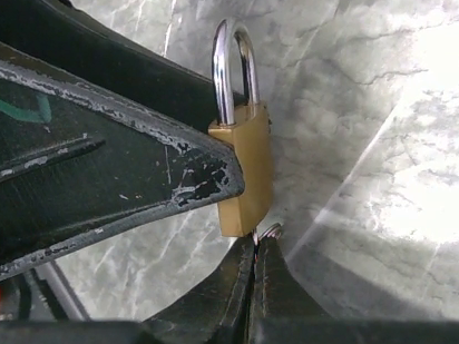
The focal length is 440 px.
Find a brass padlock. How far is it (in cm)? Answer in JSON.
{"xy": [240, 126], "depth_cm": 11.5}
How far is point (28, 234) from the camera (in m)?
0.118
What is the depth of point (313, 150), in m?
0.143
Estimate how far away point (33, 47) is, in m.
0.142
